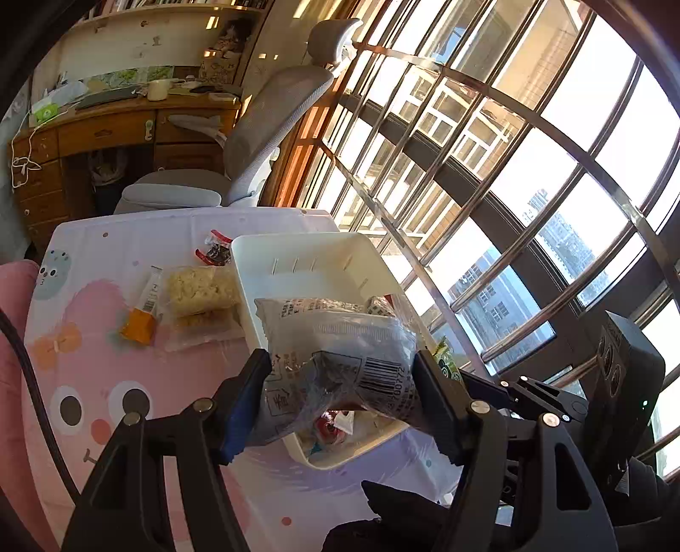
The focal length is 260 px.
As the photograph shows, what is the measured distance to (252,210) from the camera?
0.53 meters

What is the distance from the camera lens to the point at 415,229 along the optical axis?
56.0cm

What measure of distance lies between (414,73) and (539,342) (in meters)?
0.65

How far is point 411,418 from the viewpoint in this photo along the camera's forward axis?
0.318 ft

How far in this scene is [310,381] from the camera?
9.2 centimetres

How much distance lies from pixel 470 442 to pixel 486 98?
1.764ft

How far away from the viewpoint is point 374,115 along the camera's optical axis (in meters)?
0.60

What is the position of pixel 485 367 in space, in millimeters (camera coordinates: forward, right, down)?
(417, 273, 148)

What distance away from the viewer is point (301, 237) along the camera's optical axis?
40.8 centimetres

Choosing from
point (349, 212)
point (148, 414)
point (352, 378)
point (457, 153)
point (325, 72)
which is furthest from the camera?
point (349, 212)

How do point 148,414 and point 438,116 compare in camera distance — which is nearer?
point 148,414

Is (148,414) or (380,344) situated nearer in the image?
(380,344)

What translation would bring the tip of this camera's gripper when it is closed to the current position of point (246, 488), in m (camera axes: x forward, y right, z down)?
(0.098, -0.108, 0.203)

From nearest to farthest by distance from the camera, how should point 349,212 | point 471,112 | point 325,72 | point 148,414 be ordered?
point 148,414, point 471,112, point 325,72, point 349,212

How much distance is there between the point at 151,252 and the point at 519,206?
0.64 m

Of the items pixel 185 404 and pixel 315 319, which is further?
pixel 185 404

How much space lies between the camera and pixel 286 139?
82.0cm

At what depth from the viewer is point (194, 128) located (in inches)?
29.78

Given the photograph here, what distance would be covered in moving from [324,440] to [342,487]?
0.09 meters

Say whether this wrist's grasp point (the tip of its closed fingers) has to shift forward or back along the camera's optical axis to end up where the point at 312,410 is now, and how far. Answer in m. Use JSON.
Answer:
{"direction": "back", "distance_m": 0.035}

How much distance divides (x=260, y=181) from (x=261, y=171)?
0.232 ft

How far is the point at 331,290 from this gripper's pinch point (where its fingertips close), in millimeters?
343

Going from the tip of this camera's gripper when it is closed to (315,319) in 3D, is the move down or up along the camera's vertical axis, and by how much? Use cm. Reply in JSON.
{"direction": "up", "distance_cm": 2.2}

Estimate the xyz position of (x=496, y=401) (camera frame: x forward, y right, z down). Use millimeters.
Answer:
(160, 121, 87)

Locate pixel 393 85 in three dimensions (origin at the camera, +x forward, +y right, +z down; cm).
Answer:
(50.1, 13.9, -50.9)

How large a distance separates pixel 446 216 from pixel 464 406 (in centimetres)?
48.7

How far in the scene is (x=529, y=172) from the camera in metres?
0.32
